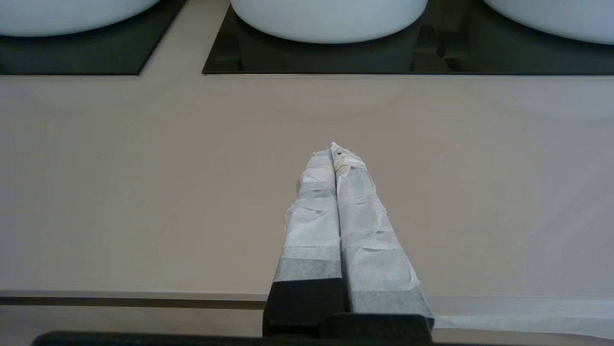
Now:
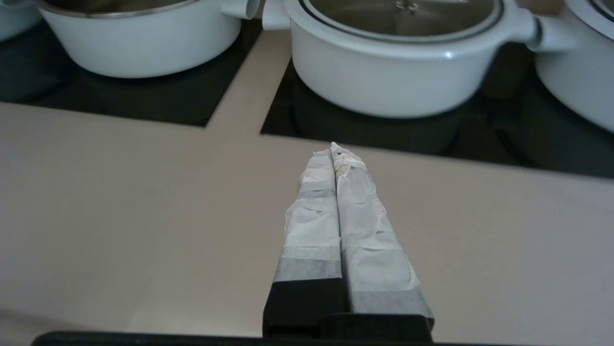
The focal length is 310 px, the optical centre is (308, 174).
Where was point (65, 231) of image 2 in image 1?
out of view
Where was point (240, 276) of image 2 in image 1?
[191, 211]
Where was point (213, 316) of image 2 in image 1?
[163, 256]
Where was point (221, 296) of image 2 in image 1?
[171, 235]
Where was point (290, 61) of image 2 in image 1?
[230, 4]
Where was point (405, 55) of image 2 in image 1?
out of view
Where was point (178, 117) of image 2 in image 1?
[107, 69]
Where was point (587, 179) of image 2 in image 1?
[542, 78]
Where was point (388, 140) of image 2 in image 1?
[342, 66]
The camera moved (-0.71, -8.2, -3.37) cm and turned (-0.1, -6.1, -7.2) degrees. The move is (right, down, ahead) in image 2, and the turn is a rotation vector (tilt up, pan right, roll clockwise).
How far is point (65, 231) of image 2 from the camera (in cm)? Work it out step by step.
Same point in image 1: out of view, so can't triangulate
Depth by eye ≈ 34.4 cm
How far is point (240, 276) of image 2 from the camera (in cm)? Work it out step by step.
Same point in image 1: (191, 211)
Lens distortion: small
With the camera's turn undone = (191, 211) rotated by (0.1, 6.1, 7.2) degrees = (224, 197)
Disparity in y = 197 − 276 = -79 px
Pixels from centre = 197 − 174 = 23 px
Depth = (focal length × move down − pixels from centre × move ahead) / disparity = (310 × (-8.2) − 23 × (-3.37)) / (-79) = (-2542 − (-77.51)) / (-79) = -2464.49 / (-79) = 31.2 cm
